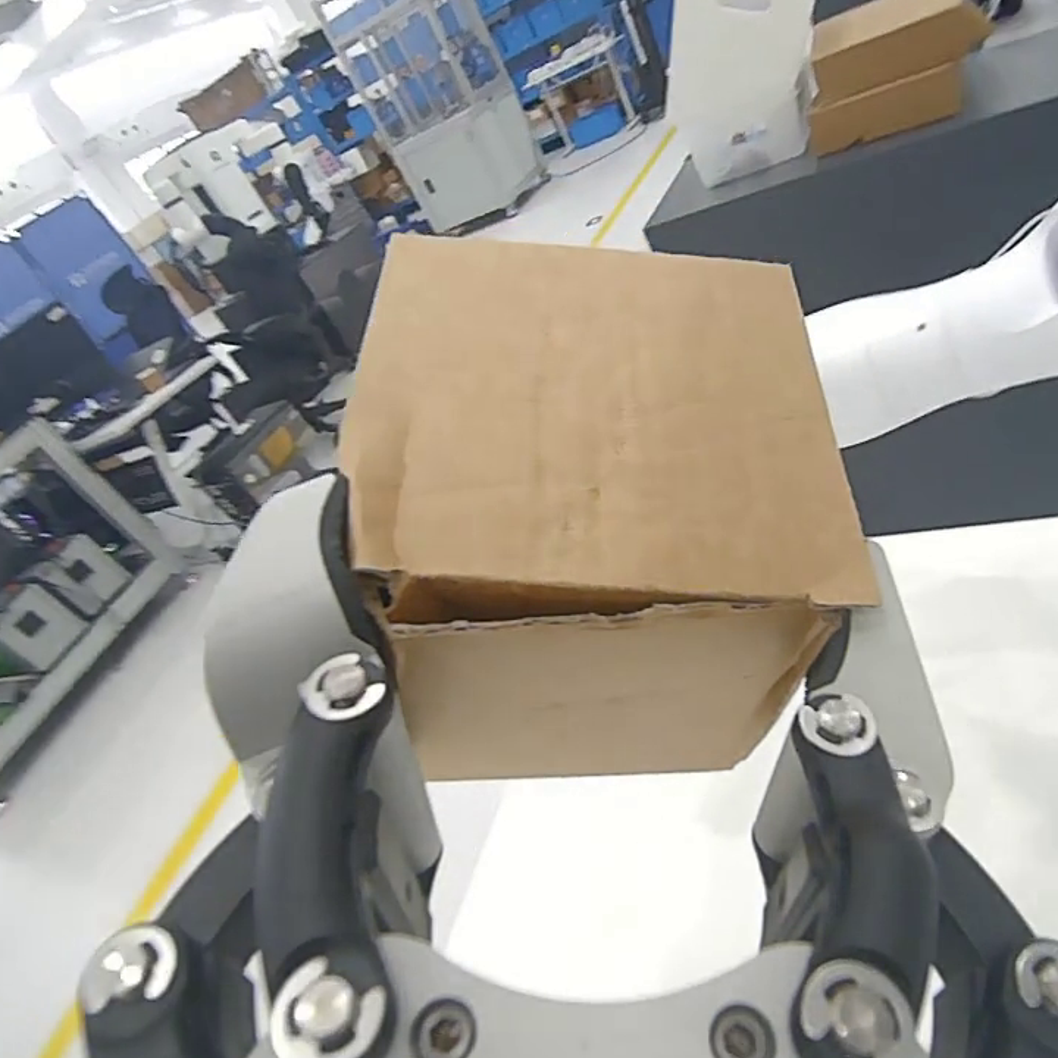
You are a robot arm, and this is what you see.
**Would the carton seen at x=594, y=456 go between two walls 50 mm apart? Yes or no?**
No

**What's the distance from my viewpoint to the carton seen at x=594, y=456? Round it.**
About 11 cm

